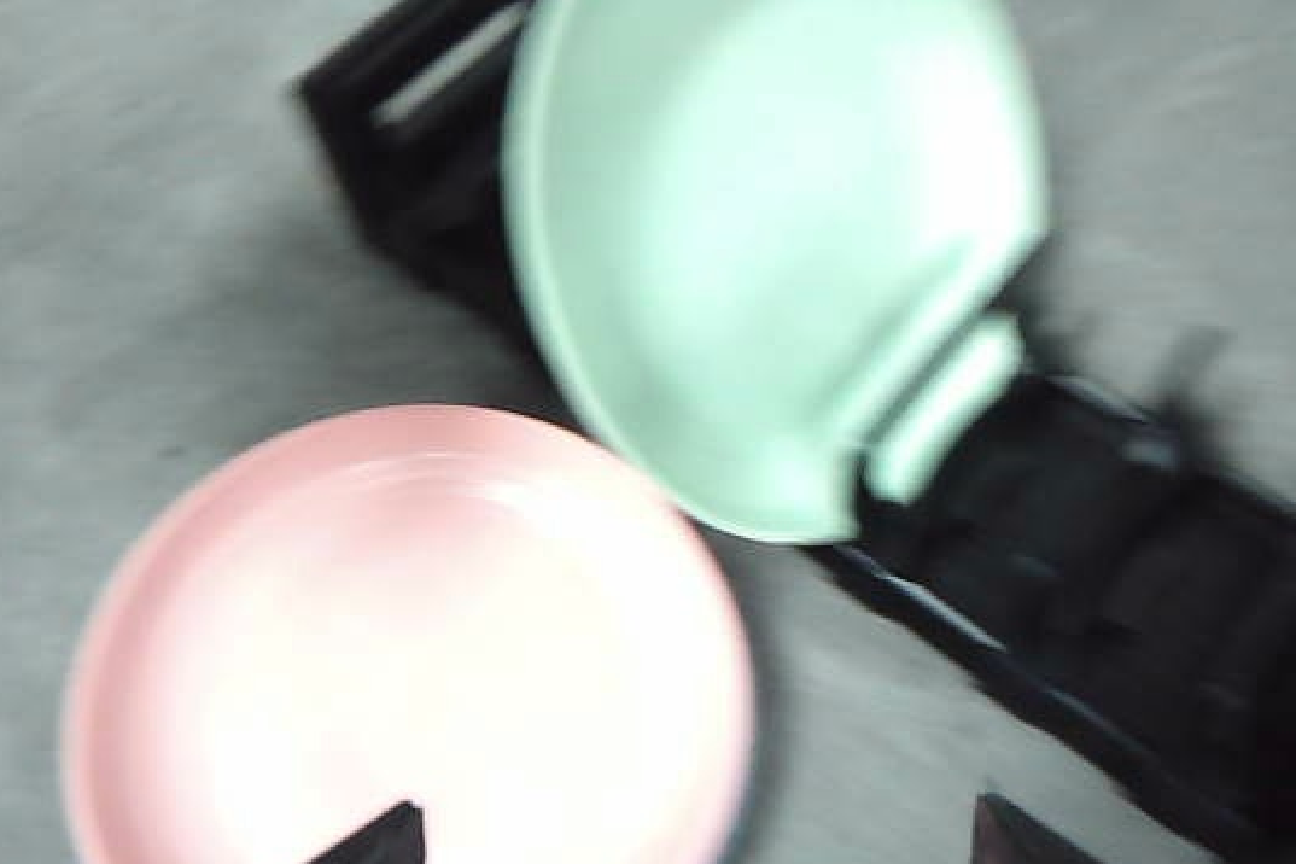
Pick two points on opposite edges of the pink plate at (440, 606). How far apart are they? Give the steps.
Actual span ≈ 20.1 cm
Edge pixels: (106, 589), (722, 847)
Span in pixels = √((722 − 106)² + (847 − 589)²) = 668 px
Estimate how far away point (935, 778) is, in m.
0.348
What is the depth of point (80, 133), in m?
0.467
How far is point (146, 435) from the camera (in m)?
0.406
